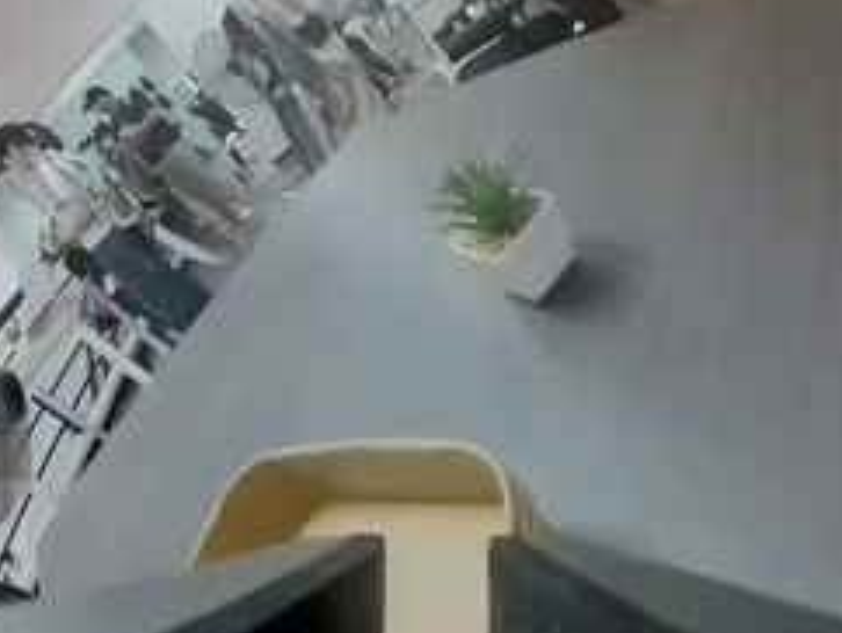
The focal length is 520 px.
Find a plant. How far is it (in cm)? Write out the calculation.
Pixel: (485, 203)
Opposite edges: (453, 163), (514, 235)
Span in pixels = √((514 - 453)² + (235 - 163)²) = 94 px
Physical span ≈ 5.4 cm
Distance = focal length · physical span / span in pixels = 520 · 5.4 / 94 = 29.9 cm
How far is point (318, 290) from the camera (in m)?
0.51
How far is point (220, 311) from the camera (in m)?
0.67
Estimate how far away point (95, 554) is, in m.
0.44
